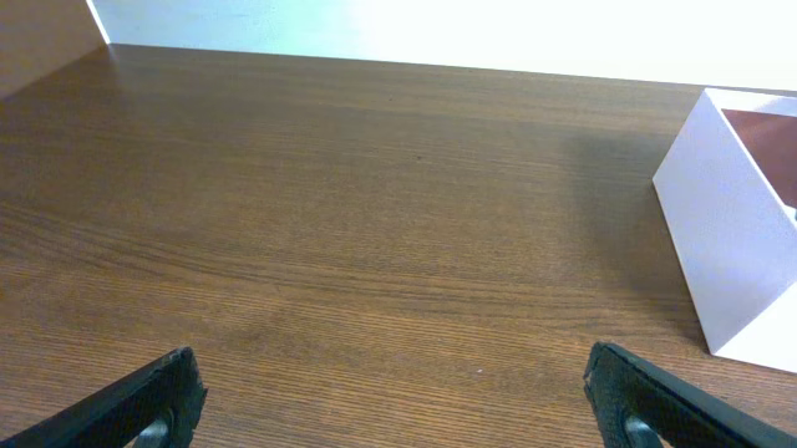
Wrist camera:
[request] In this wrist-cam shot, is the box at (726, 174) right of the fingers? Answer yes or no.
[reply] yes
[request] Determine if the end effector, advanced 10 centimetres along its pointing direction, would still be short of the box at (726, 174). Answer yes or no.
[reply] yes
